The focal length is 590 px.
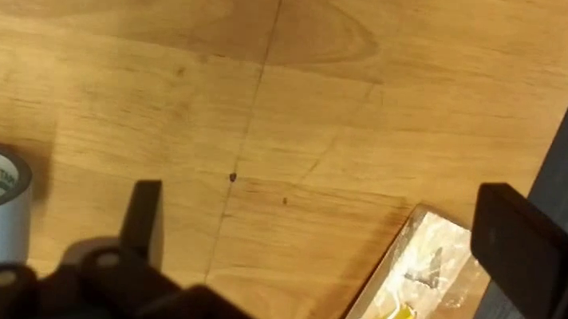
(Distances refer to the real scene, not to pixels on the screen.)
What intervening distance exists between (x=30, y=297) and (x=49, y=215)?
0.895 feet

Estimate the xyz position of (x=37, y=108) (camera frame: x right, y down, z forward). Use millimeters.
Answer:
(-143, -29, 324)

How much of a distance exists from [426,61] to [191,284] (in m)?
0.218

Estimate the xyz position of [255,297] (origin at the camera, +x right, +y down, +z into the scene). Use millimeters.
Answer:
(-22, 100, 433)

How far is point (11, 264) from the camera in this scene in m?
0.107

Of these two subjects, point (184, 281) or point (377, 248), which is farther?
point (377, 248)

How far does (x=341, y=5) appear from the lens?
354 mm

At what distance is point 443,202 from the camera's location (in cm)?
44.5

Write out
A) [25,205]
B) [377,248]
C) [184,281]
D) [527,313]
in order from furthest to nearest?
[377,248] → [184,281] → [25,205] → [527,313]

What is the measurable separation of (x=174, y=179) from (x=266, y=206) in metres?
0.068

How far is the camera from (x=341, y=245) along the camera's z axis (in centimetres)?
43.5

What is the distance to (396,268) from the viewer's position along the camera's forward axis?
1.438 ft

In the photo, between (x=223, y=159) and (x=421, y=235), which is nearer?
(x=223, y=159)

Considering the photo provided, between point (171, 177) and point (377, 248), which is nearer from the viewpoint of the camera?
point (171, 177)

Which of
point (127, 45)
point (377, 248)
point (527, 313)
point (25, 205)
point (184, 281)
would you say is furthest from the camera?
point (377, 248)

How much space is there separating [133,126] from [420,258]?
22.8 centimetres

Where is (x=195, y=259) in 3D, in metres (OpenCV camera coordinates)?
(-0.061, 0.069, 0.403)

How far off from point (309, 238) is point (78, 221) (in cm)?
16.0

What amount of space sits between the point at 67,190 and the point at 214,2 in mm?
146

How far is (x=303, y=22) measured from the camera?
35.1 centimetres

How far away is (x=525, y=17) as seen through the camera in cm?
39.6

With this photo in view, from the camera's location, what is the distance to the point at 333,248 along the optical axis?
43.5 cm

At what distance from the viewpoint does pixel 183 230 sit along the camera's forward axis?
0.390 meters
